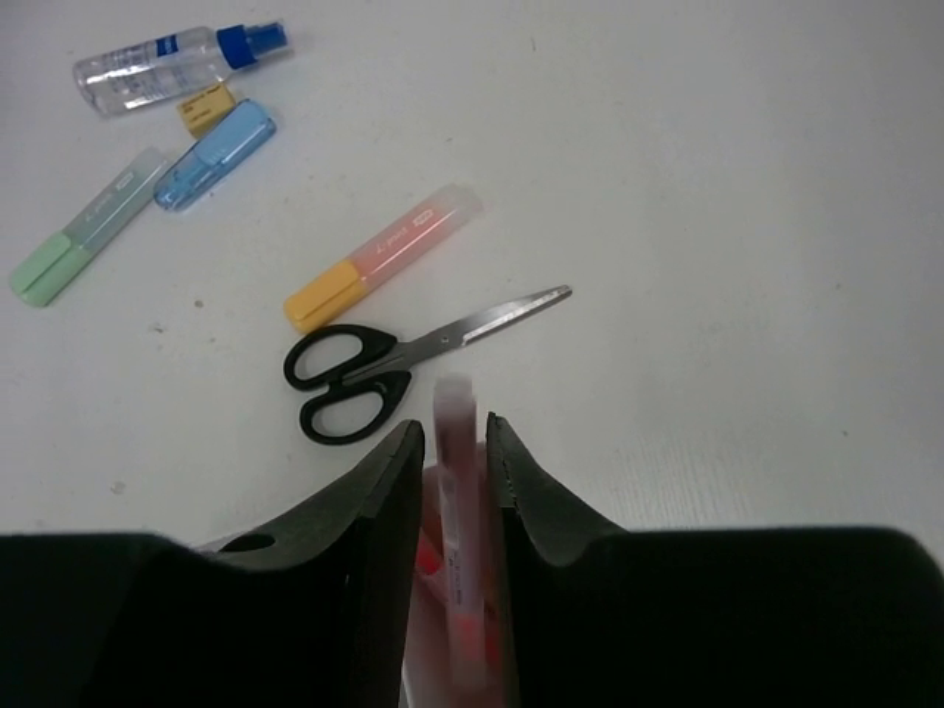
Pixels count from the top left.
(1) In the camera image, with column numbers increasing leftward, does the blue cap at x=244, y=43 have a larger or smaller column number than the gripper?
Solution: larger
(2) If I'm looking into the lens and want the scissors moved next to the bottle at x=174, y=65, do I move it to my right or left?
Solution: right
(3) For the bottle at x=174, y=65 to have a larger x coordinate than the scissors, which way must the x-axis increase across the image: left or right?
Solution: left
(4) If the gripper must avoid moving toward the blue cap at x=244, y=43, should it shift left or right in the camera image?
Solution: right
